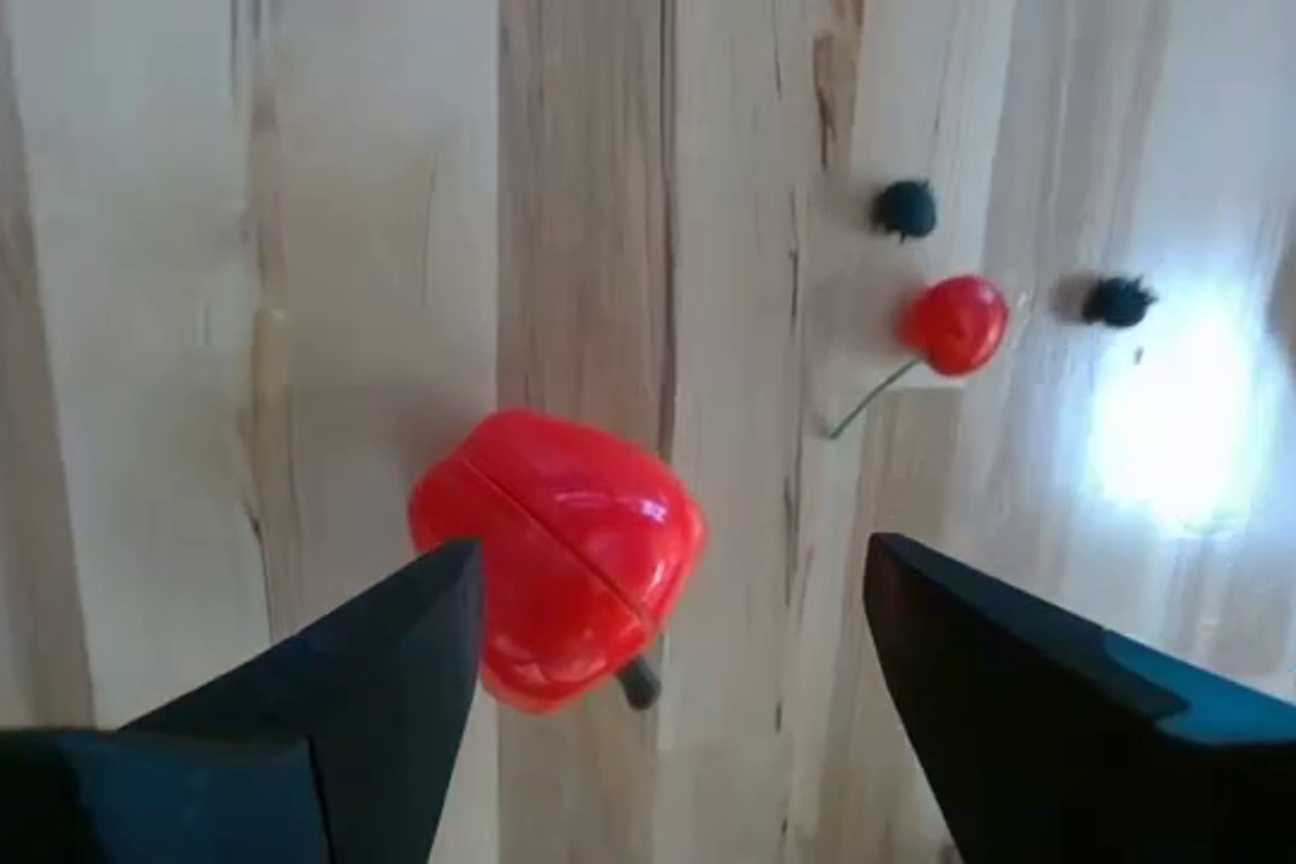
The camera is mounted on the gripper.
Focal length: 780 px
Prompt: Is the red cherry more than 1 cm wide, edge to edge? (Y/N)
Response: Y

